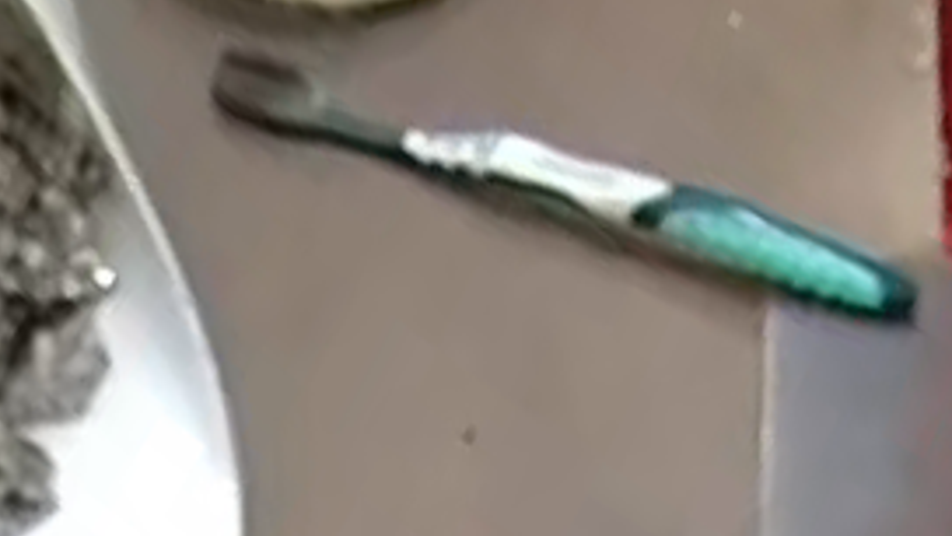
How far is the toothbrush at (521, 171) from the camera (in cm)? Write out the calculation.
Edge pixels: (211, 77), (916, 297)
Real span parallel to the image plane ≈ 17.9 cm
Apparent span = √((916 − 211)² + (297 − 77)²) = 739 px
Focal length ≈ 2060 px
Distance = focal length × real span / apparent span = 2060 × 17.9 / 739 = 49.9 cm
